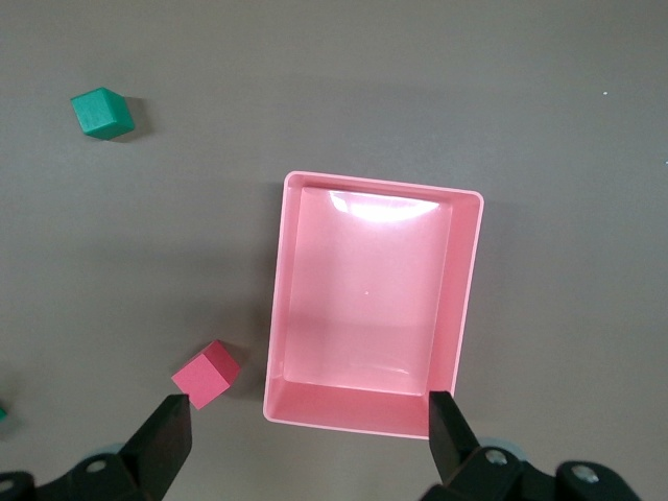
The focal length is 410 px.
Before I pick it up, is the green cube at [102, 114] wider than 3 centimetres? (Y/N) Y
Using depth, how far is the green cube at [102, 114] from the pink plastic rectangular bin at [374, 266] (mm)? ~420 millimetres
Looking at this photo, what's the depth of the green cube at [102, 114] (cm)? ~52.8 centimetres
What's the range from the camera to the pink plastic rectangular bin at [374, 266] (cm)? ~58.9 centimetres
